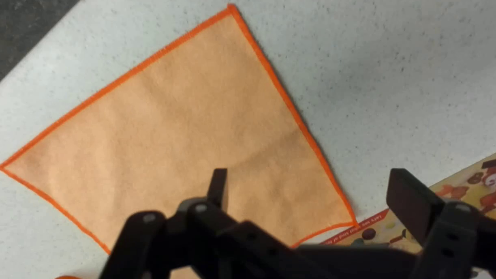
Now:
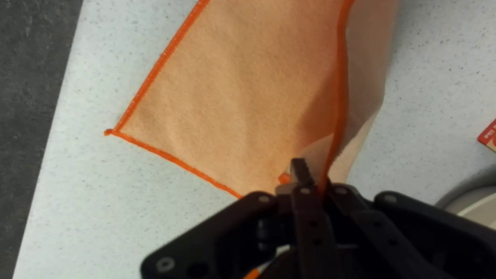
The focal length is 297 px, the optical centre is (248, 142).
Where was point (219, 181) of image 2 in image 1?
[83, 225]
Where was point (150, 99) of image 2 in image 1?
[39, 147]
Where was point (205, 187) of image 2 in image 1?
[70, 226]
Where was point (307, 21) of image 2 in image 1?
[176, 136]
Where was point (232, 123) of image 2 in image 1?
[104, 185]
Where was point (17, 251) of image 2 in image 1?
out of view
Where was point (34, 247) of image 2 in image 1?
out of view
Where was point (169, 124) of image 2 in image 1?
[51, 169]
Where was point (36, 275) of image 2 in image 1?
out of view
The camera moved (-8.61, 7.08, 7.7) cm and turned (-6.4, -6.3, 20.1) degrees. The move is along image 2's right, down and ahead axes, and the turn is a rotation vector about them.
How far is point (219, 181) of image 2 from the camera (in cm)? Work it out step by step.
Match in image 1: (83, 225)
Lens distortion: small
Corrected for the turn = (83, 225) rotated by (6.4, 6.3, -20.1) degrees = (157, 230)
Parallax in x = 157 - 219 = -62 px
Pixels from centre = 157 - 248 = -91 px
Depth = (focal length × move right - pixels from centre × move ahead) / parallax = (297 × (-8.61) - (-91) × 7.7) / (-62) = (-2557.17 - (-700.7)) / (-62) = -1856.47 / (-62) = 29.9 cm
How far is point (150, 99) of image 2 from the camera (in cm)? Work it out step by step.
Match in image 1: (39, 147)
Lens distortion: small
Corrected for the turn = (39, 147) rotated by (6.4, 6.3, -20.1) degrees = (93, 176)
Parallax in y = 176 - 99 = 77 px
Pixels from centre = 176 - 142 = 34 px
Depth = (focal length × move down - pixels from centre × move ahead) / parallax = (297 × 7.08 - 34 × 7.7) / 77 = (2102.76 - 261.8) / 77 = 1840.96 / 77 = 23.9 cm
